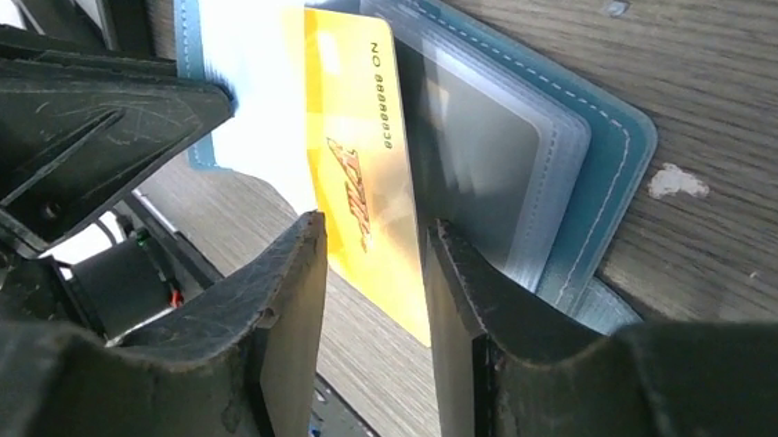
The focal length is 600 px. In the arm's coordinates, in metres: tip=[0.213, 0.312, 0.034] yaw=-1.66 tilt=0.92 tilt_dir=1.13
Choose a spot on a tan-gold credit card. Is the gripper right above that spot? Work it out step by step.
Tan-gold credit card: at (357, 147)
Where the gripper would land: (391, 221)
Error right in the image ≈ -0.014 m
Error up in the image ≈ 0.016 m
Image right, in the arm's axes = (cos(yaw), sin(yaw)) = (cos(-1.66), sin(-1.66)) = (-0.089, -0.996)
Image up, in the arm's axes = (-sin(yaw), cos(yaw)) = (0.996, -0.089)
Move = error right × image right + error up × image up = -0.014 × (-0.089, -0.996) + 0.016 × (0.996, -0.089) = (0.017, 0.013) m
New position = tip + move = (0.213, 0.312) + (0.017, 0.013) = (0.230, 0.325) m
Length of the move = √(0.017² + 0.013²) = 0.021 m
Lined up (within 0.02 m)? 0.021 ≥ 0.02, so no
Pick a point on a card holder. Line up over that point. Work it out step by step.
Card holder: at (622, 133)
Where the gripper would land: (391, 221)
Error right in the image ≈ 0.045 m
Error up in the image ≈ 0.042 m
Image right, in the arm's axes = (cos(yaw), sin(yaw)) = (cos(-1.66), sin(-1.66)) = (-0.089, -0.996)
Image up, in the arm's axes = (-sin(yaw), cos(yaw)) = (0.996, -0.089)
Move = error right × image right + error up × image up = 0.045 × (-0.089, -0.996) + 0.042 × (0.996, -0.089) = (0.038, -0.049) m
New position = tip + move = (0.213, 0.312) + (0.038, -0.049) = (0.251, 0.263) m
Length of the move = √(0.038² + (-0.049)²) = 0.062 m
Already lined up (within 0.02 m)? 0.062 ≥ 0.02, so no
